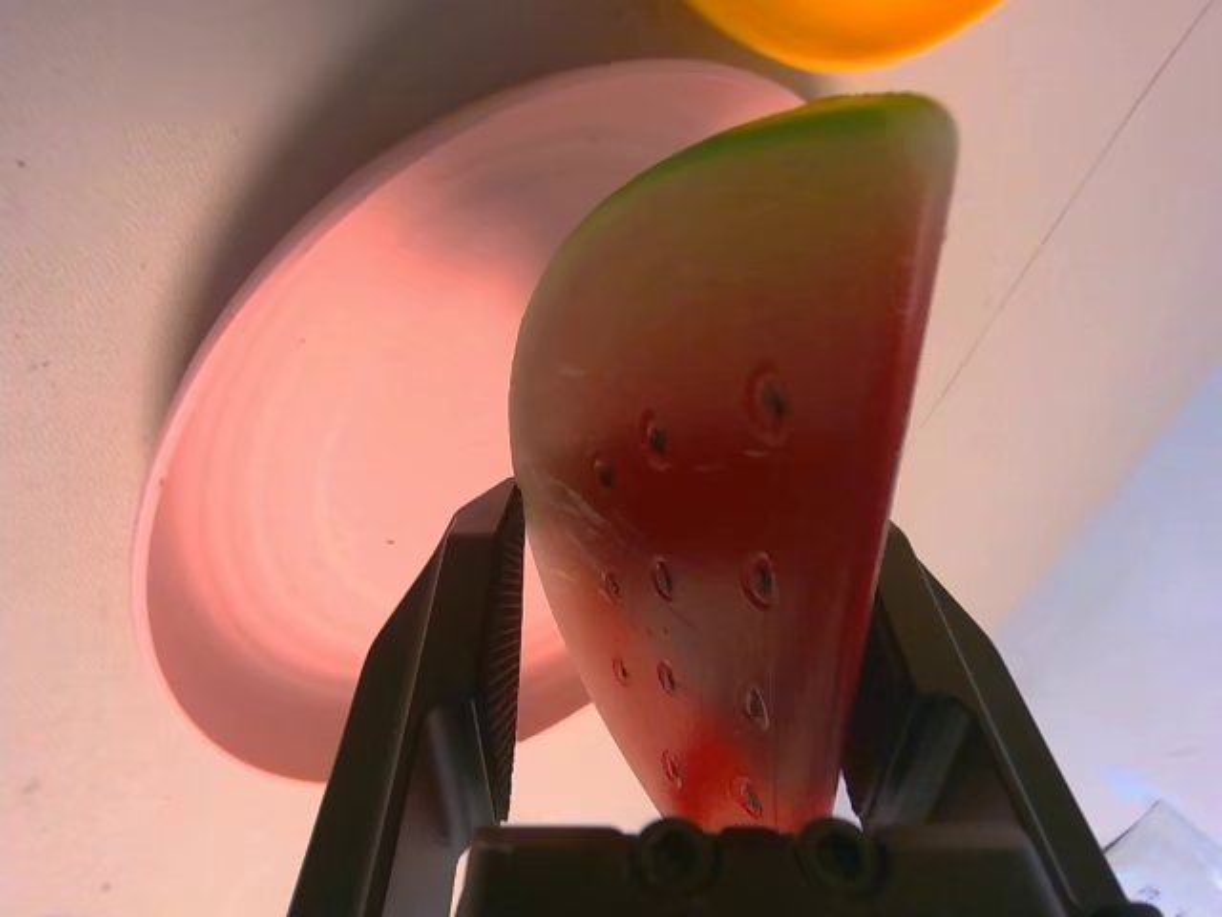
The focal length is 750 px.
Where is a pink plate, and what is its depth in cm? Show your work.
Pixel: (337, 419)
Opposite edges: (172, 692), (610, 66)
Apparent span = √((610 - 172)² + (692 - 66)²) = 764 px
True span ≈ 15.5 cm
Distance from the camera = focal length × true span / apparent span = 750 × 15.5 / 764 = 15.2 cm
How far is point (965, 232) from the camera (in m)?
0.246
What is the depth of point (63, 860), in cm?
20.2
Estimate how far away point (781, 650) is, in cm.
8.7
